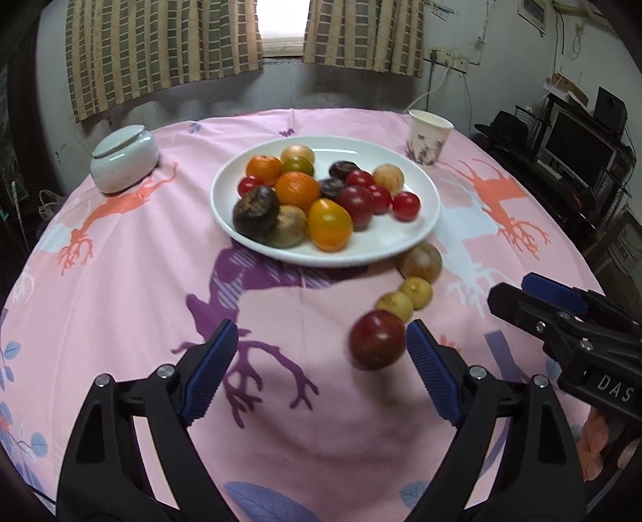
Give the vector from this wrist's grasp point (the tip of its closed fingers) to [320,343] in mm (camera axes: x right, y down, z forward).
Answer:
(0, 29, 38)

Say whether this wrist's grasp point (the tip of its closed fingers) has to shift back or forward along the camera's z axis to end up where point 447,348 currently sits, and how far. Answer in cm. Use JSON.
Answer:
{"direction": "back", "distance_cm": 4.3}

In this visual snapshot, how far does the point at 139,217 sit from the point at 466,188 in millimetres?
459

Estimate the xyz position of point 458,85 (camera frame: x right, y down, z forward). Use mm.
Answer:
(659, -809, 835)

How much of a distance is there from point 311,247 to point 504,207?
0.293 meters

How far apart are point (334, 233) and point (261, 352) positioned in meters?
0.109

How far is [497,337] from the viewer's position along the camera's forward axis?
6.62 inches

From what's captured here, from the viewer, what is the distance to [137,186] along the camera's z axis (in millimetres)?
306

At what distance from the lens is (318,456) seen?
0.377 feet

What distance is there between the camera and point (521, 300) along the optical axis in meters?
0.093

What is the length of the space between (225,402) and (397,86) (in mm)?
1167

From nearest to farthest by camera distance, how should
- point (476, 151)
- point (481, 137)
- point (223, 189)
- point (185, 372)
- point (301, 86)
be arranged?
point (185, 372), point (223, 189), point (476, 151), point (301, 86), point (481, 137)

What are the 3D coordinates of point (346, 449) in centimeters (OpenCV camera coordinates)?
(1.6, 12.1, 11.8)

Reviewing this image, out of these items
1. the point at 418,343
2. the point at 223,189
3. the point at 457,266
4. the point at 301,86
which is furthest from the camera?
the point at 301,86

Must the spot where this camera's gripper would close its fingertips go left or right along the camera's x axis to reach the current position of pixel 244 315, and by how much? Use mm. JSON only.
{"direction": "left", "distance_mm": 58}

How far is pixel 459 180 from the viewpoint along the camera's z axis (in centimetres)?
33.0

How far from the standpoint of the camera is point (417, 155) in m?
0.336

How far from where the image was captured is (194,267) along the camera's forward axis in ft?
0.681

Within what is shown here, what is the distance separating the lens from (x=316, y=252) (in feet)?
0.709

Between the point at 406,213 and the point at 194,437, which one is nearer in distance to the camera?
the point at 194,437

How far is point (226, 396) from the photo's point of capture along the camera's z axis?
0.452 feet

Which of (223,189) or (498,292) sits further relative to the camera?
(223,189)

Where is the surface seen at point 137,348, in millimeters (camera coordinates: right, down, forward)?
(-149, 76, 149)

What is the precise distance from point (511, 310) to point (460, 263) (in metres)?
0.135

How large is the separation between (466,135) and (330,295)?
1.324m

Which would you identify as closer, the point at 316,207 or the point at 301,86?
the point at 316,207

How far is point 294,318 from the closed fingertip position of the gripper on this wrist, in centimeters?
5.6
